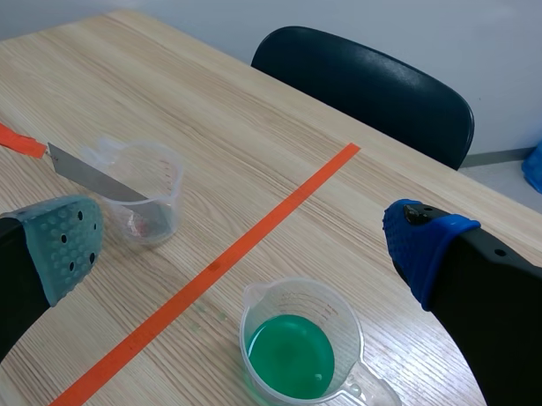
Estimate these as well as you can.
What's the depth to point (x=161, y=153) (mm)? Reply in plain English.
The z-distance from the camera to point (x=161, y=153) is 387mm.
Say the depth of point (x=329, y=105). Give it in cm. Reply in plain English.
In camera coordinates, point (x=329, y=105) has a depth of 65.2cm.
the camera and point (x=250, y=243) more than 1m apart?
no
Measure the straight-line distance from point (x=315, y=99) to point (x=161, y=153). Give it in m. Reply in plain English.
A string stretched from point (x=315, y=99) to point (x=161, y=153) would measure 0.343m.
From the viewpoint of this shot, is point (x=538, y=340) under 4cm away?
no
